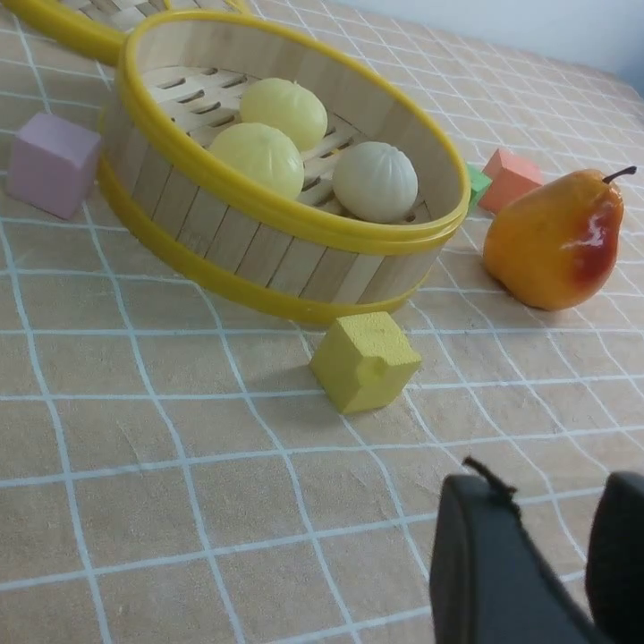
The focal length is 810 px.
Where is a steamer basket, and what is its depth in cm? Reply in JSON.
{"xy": [302, 262], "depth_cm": 41.2}
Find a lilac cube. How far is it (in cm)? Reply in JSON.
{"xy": [55, 148], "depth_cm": 40.3}
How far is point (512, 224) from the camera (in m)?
0.527
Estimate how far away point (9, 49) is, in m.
0.524
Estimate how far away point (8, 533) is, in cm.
28.9
